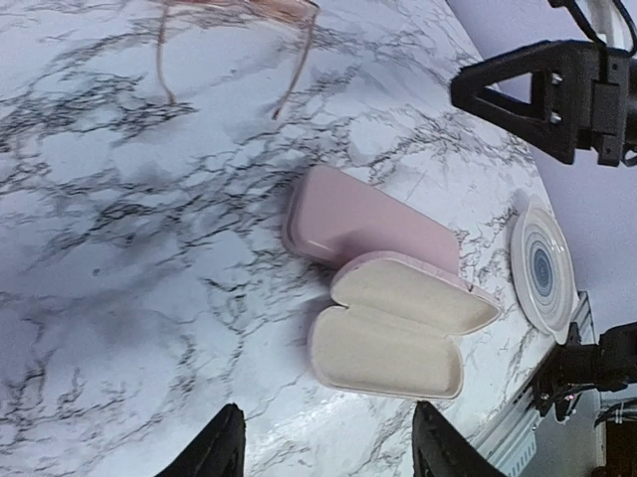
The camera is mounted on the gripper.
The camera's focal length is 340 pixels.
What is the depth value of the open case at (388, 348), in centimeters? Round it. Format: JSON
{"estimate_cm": 26}
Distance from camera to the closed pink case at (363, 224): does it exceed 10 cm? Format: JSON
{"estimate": true}
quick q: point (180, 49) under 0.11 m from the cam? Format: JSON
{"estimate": false}
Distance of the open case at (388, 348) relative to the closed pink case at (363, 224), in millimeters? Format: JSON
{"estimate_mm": 105}
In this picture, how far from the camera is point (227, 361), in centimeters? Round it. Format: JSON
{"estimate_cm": 21}
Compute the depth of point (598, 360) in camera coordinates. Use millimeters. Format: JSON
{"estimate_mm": 344}
